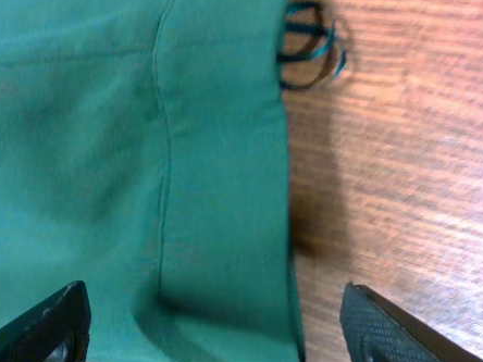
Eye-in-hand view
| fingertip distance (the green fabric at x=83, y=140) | 8.6cm |
